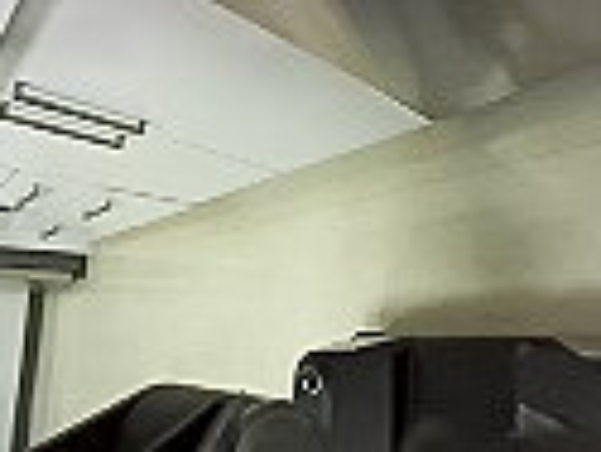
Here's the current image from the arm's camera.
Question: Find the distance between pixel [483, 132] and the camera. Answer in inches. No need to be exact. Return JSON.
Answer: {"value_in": 36}

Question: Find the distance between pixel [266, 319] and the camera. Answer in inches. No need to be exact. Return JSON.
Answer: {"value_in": 54}

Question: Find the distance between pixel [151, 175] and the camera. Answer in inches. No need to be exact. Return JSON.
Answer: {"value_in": 50}

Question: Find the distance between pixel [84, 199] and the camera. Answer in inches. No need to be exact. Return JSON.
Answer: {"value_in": 60}

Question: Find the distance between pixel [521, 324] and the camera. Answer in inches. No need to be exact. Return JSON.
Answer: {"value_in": 32}

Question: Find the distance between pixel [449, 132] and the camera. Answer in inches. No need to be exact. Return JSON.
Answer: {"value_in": 39}

